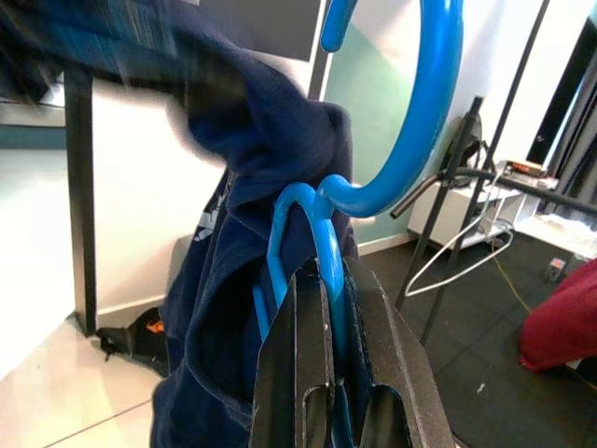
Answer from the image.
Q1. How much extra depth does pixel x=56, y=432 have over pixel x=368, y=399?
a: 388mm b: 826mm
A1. b: 826mm

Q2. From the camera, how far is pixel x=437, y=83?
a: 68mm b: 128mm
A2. a: 68mm

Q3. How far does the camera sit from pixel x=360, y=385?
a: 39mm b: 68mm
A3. b: 68mm

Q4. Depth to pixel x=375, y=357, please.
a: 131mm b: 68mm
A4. b: 68mm

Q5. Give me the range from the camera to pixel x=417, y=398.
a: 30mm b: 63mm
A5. b: 63mm

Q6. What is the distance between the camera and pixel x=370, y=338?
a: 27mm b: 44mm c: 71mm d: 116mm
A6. c: 71mm

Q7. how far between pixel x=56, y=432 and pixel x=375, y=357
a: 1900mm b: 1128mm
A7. b: 1128mm

